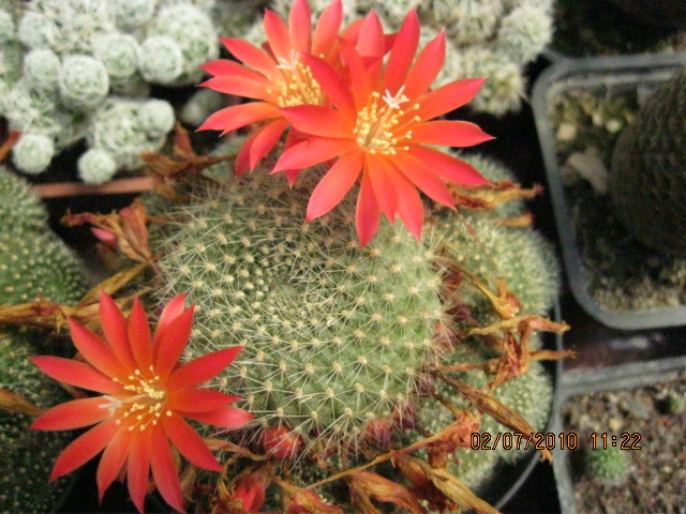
Q1. What's the 3D distance point [3, 15] to the yellow stamen cluster at [384, 124]? A rough figure will do.
A1. 11 cm.

Q2. What's the 3D distance the red cactus flower at [385, 131] to the spiny cactus crown at [306, 305]? A rough figure will do.
A2. 3 cm.

Q3. What's the 3D distance the flower petal at [75, 374] to point [240, 437]? A rough figure will do.
A3. 3 cm.

Q4. Guess how far the flower petal at [75, 374] is from the lens. A rough figure will do.
A4. 15 cm.

